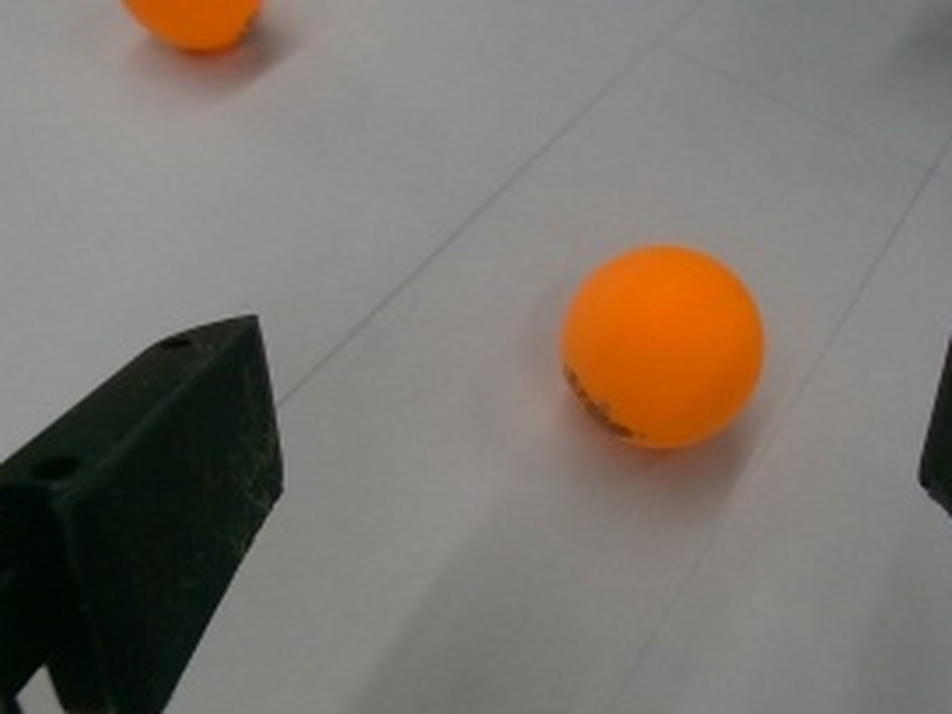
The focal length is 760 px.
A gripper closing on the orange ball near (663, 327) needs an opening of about 37 mm.
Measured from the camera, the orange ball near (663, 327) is 136 mm away.
